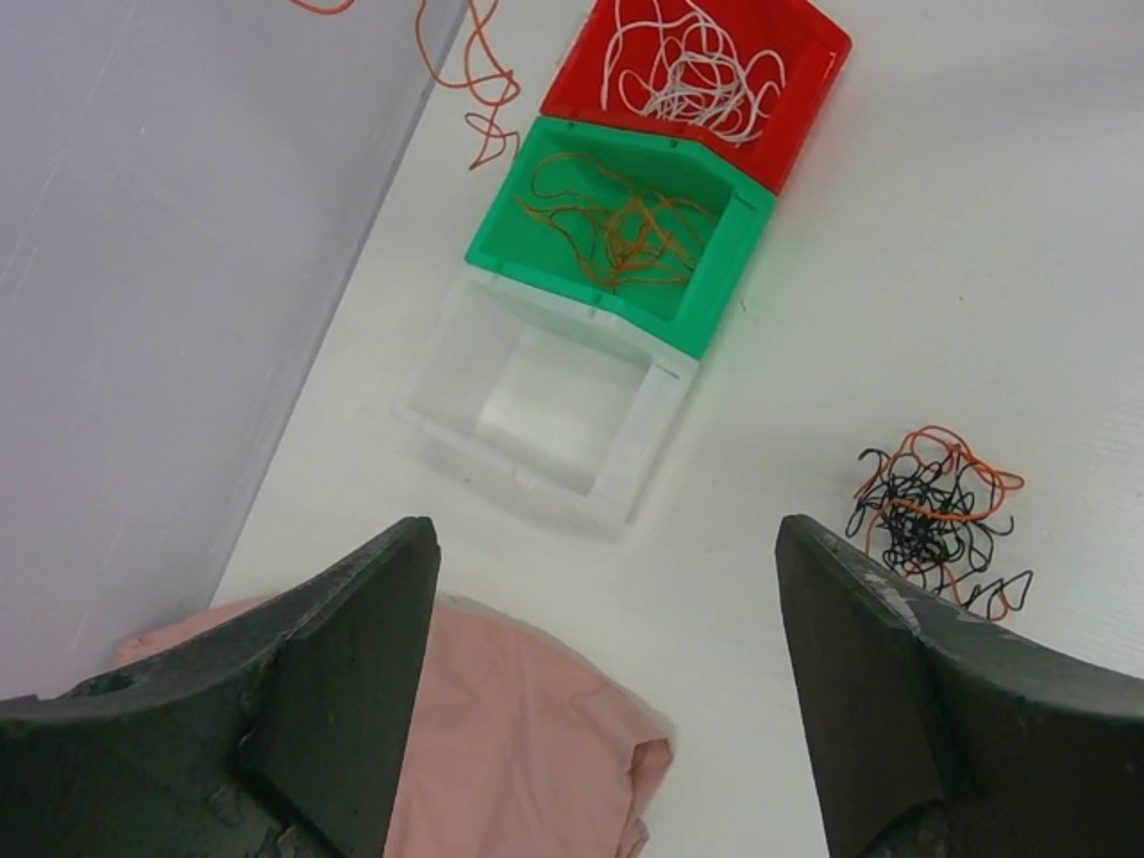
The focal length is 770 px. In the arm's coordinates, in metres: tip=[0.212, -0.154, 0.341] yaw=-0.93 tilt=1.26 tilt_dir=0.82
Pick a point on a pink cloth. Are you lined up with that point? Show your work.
Pink cloth: at (515, 731)
Spot straight below the gripper: (901, 634)
Error right in the image ≈ -0.242 m
Error up in the image ≈ -0.053 m
Image right, in the arm's axes = (cos(yaw), sin(yaw)) = (cos(-0.93), sin(-0.93)) = (0.598, -0.802)
Image up, in the arm's axes = (-sin(yaw), cos(yaw)) = (0.802, 0.598)
Move = error right · image right + error up · image up = -0.242 · (0.598, -0.802) + (-0.053) · (0.802, 0.598) = (-0.187, 0.162) m
Target = tip + move = (0.212, -0.154) + (-0.187, 0.162) = (0.025, 0.008) m
Length of the move = √((-0.187)² + 0.162²) = 0.247 m
Lined up (within 0.02 m)? 0.247 ≥ 0.02, so no
